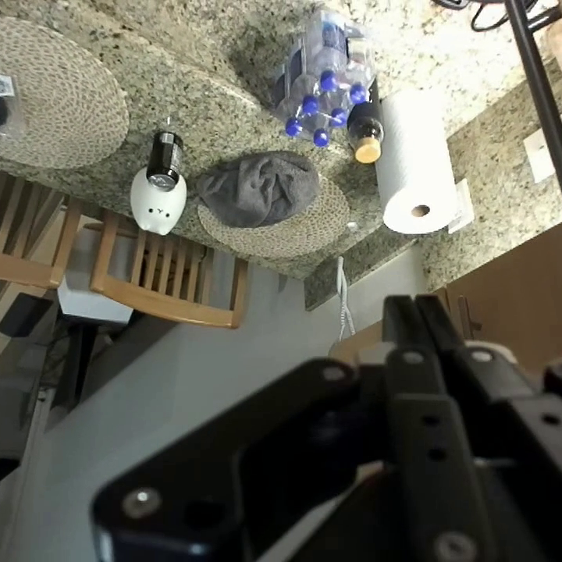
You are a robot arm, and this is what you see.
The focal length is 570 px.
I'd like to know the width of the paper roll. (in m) ~0.156 meters.
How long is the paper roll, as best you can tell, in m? ~0.314 meters.
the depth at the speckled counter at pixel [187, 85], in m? ~1.091 meters.
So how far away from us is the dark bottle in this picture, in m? ~1.106 meters.
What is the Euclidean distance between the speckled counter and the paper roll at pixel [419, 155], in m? ~0.474 meters.
